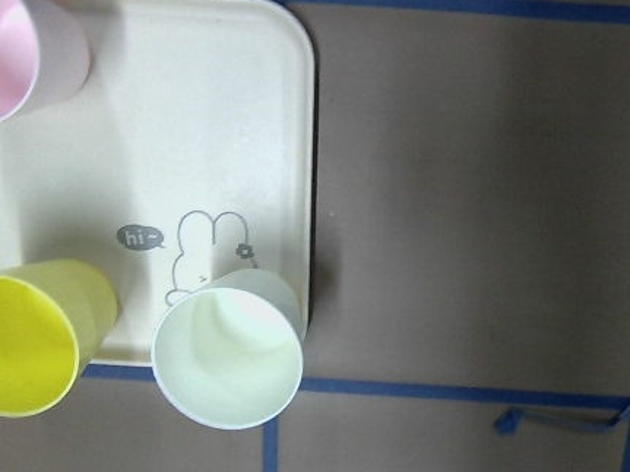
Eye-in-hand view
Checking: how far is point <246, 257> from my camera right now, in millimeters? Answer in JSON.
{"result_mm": 421}
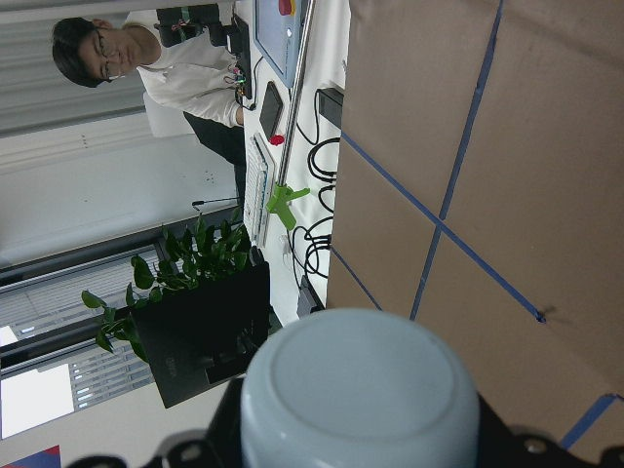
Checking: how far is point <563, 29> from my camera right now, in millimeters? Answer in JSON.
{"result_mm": 345}
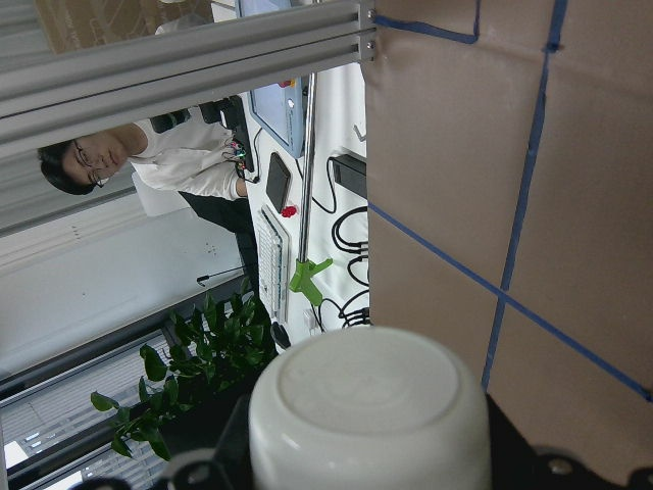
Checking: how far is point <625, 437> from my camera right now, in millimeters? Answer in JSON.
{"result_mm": 442}
